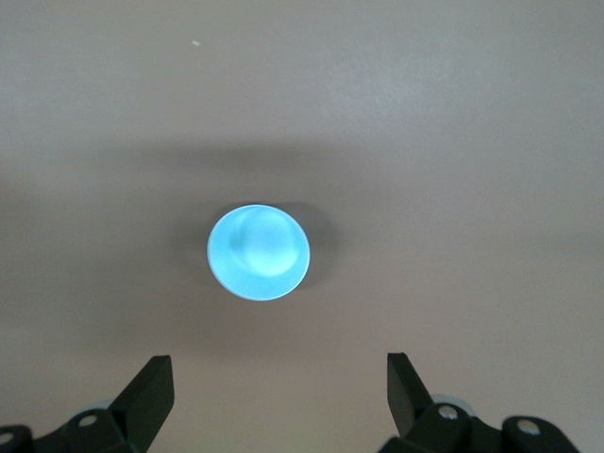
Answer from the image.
(1) In this image, is the blue bowl narrower than 6cm? Reply YES or NO.
Solution: NO
(2) i need the depth for the blue bowl
Solution: 47.4cm
